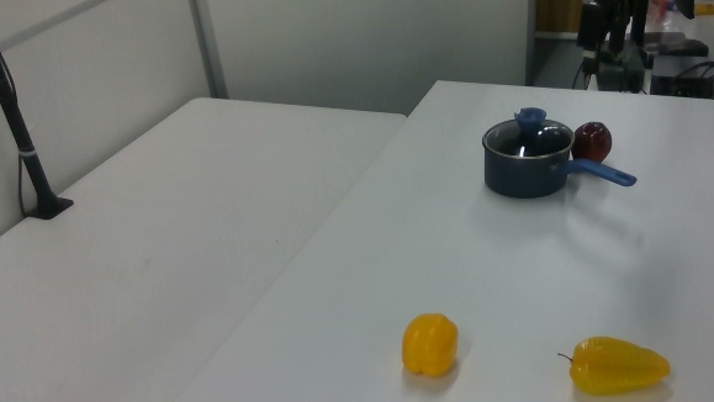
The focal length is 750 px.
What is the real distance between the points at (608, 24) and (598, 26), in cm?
3.1
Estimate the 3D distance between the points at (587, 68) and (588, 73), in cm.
1.2
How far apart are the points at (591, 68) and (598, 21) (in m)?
0.072
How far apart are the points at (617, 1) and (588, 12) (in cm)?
5.7
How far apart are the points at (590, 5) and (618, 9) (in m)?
0.054
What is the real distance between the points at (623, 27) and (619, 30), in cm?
0.6
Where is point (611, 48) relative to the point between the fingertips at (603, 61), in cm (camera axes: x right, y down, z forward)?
1.9, -2.7, 2.8
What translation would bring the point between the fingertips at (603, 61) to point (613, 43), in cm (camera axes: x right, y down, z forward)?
2.1, -3.2, 2.2
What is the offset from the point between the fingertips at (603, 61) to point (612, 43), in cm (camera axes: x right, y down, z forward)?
1.9, -3.3, 2.3
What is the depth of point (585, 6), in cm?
99.9
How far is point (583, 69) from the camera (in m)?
1.063
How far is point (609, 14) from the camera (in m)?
1.027
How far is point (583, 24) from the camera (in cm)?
101.0
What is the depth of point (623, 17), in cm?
108.0
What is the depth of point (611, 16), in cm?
102.5
